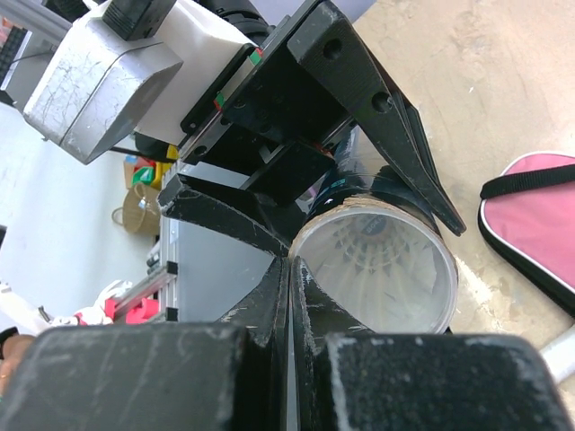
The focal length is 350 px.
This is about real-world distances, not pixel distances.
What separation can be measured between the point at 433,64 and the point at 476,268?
11.53 inches

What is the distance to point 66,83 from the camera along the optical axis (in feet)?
0.388

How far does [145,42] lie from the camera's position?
13.1 cm

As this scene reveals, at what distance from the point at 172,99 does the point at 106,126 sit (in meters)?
0.046

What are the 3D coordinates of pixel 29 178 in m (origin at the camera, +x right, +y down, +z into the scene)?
(-1.666, -0.269, 2.190)

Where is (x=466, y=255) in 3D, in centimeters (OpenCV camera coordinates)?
(18.7, 3.7, 38.2)

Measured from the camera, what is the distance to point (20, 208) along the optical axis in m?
2.076

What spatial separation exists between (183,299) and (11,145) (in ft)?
7.317

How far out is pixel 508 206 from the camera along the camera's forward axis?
34.2 cm

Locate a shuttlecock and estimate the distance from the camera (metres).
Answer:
[378, 251], 0.158 metres

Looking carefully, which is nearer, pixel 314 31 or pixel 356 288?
pixel 314 31

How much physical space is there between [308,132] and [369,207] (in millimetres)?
69

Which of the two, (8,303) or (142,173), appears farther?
(142,173)

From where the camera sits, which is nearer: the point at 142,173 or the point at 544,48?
the point at 544,48

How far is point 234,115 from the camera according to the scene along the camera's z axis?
162 millimetres

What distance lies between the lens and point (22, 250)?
199.1cm

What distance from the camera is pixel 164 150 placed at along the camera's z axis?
1.837 meters

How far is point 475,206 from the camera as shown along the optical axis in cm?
39.1
